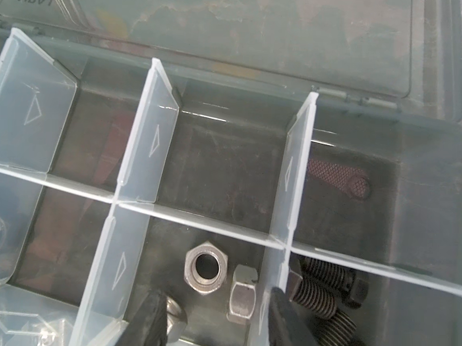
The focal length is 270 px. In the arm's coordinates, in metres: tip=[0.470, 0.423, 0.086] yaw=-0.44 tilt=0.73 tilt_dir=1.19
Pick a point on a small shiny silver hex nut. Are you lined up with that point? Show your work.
Small shiny silver hex nut: pixel (177, 316)
Going straight down, the gripper lands at: (219, 282)
Gap right in the picture ~ -0.023 m
Gap up in the picture ~ -0.016 m
Picture right, in the arm's axes = (cos(yaw), sin(yaw)) = (cos(-0.44), sin(-0.44)) = (0.905, -0.426)
Picture up, in the arm's axes = (-sin(yaw), cos(yaw)) = (0.426, 0.905)
Move = gap right * picture right + gap up * picture up = -0.023 * (0.905, -0.426) + (-0.016) * (0.426, 0.905) = (-0.028, -0.005) m
New position = tip + move = (0.470, 0.423) + (-0.028, -0.005) = (0.442, 0.418) m
Distance to move = sqrt((-0.028)**2 + (-0.005)**2) = 0.028 m
Lined up (within 0.02 m)? 0.028 >= 0.02, so no
